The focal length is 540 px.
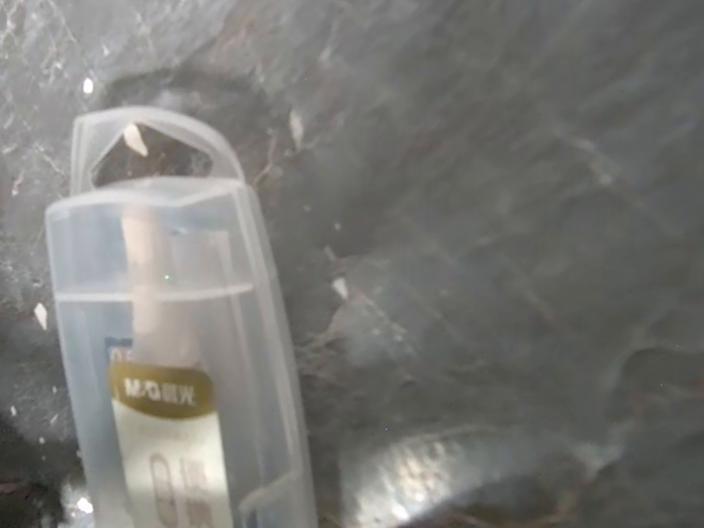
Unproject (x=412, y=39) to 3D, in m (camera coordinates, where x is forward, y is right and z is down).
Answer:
(0.078, 0.007, -0.028)

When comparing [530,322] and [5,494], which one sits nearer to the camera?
[530,322]

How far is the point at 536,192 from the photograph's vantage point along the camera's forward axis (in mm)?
78

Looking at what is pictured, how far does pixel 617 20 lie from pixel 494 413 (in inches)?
1.92

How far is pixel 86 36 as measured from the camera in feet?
0.311

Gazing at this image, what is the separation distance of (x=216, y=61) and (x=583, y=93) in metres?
0.052

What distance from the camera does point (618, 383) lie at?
8.0cm

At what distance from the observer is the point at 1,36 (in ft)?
0.334

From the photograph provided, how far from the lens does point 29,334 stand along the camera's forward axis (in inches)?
4.66

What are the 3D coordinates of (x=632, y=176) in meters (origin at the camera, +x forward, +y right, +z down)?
(0.075, 0.031, -0.009)

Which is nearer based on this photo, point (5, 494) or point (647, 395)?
point (647, 395)

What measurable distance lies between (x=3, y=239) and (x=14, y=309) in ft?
0.055

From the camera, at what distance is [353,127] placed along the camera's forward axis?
3.27 inches

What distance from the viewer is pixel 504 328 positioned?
8.3cm

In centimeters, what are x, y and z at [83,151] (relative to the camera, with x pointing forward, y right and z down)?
(10.0, -5.4, -2.1)

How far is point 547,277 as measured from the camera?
0.080m

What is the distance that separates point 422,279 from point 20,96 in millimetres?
90

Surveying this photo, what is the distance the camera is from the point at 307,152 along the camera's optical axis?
0.086m
